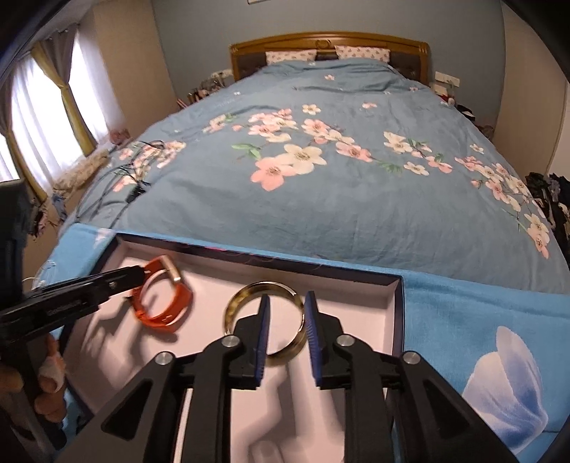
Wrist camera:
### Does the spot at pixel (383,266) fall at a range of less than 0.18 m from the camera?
No.

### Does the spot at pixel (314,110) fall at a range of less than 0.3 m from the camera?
No.

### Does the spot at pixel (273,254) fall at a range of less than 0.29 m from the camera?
Yes.

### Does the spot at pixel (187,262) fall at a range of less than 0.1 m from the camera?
No.

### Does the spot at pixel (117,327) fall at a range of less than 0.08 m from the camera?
No.

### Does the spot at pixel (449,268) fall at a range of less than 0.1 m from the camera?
No.

